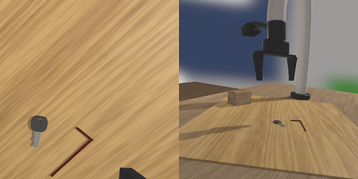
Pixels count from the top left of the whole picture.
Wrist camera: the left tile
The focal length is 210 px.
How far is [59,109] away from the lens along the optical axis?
0.820ft

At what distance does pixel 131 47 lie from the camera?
250 millimetres

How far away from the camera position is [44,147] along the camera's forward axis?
262 mm

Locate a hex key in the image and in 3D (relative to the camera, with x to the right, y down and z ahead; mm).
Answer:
(76, 153), at (-18, 83, 274)

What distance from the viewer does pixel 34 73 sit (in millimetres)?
228

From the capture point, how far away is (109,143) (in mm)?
285

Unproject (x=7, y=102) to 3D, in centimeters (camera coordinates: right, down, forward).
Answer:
(-9.5, 1.5, 22.9)

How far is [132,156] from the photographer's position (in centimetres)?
30.2

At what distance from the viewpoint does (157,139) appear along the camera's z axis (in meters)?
0.30

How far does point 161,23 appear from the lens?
251 mm
